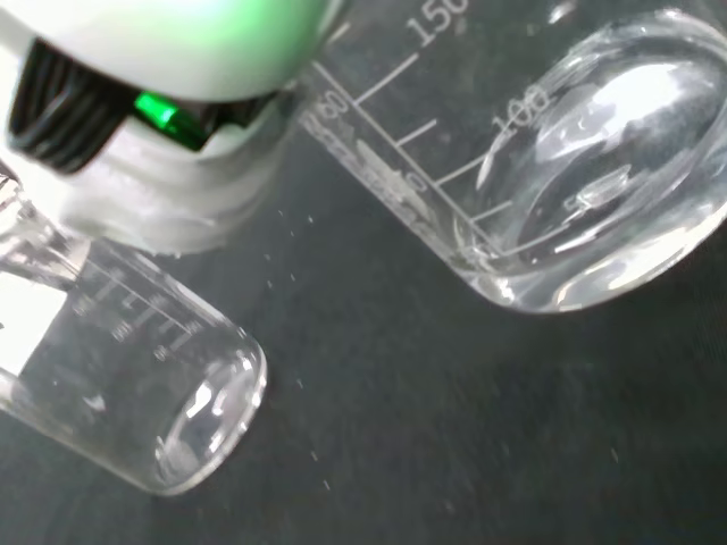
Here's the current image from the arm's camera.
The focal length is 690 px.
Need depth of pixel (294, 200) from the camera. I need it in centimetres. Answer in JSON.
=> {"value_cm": 33.4}
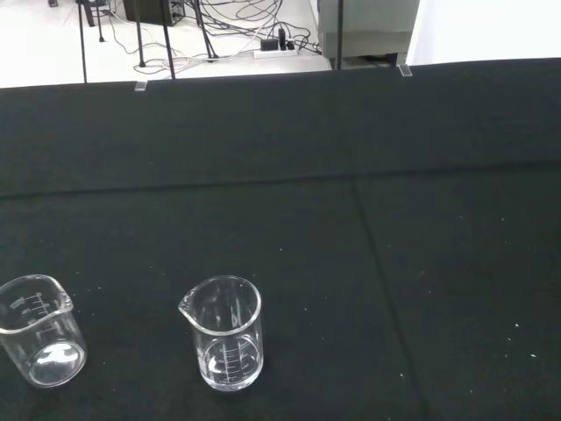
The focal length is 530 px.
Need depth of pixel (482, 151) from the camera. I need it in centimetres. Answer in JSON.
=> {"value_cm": 81.8}
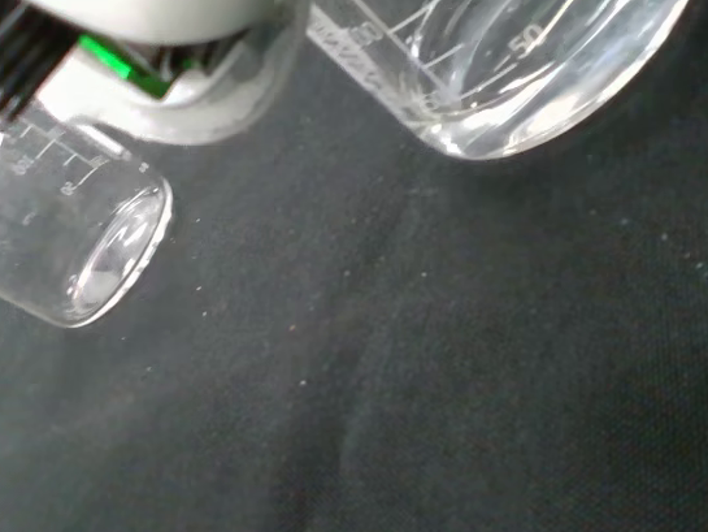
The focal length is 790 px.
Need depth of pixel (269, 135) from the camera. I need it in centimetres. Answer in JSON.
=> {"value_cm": 23.6}
